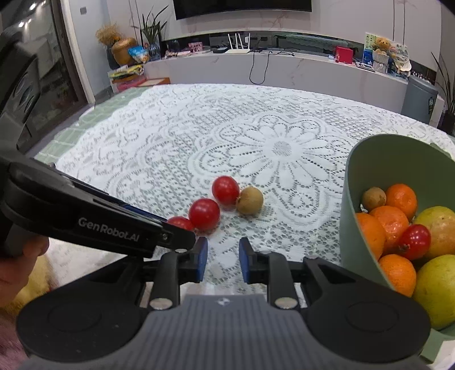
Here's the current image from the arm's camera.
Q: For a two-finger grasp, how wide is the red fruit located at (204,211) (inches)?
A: 1.2
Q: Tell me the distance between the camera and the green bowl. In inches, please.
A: 6.7
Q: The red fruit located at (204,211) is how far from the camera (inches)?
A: 7.7
